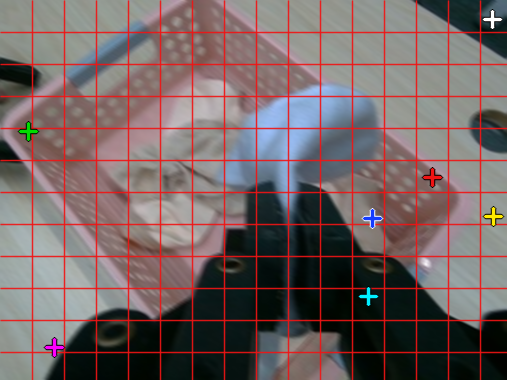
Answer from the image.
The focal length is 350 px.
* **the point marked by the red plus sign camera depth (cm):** 24
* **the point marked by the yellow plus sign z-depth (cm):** 31
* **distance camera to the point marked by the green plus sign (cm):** 28
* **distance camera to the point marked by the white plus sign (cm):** 114
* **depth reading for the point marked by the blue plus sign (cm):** 30
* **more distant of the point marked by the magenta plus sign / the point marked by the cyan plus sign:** point marked by the magenta plus sign
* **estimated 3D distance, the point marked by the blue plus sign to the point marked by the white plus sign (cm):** 124
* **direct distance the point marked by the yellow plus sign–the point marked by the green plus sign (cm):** 41
